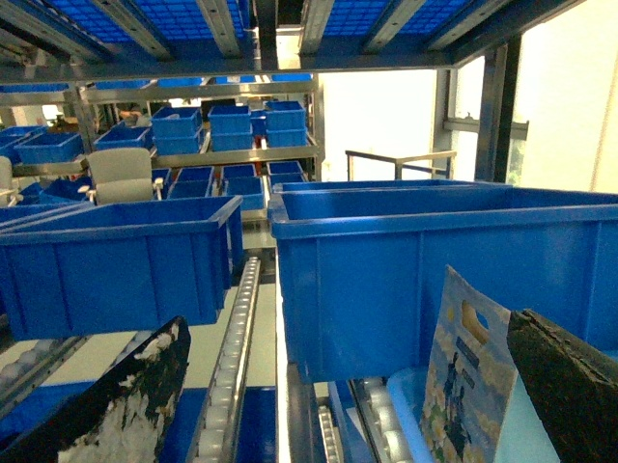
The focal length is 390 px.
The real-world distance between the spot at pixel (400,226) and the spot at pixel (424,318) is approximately 0.10 metres.
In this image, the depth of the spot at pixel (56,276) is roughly 0.57 metres.
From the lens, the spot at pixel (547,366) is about 0.09 metres away.
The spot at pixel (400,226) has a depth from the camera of 0.36 metres.
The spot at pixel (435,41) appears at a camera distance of 0.84 metres.
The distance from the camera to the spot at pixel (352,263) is 0.37 metres.
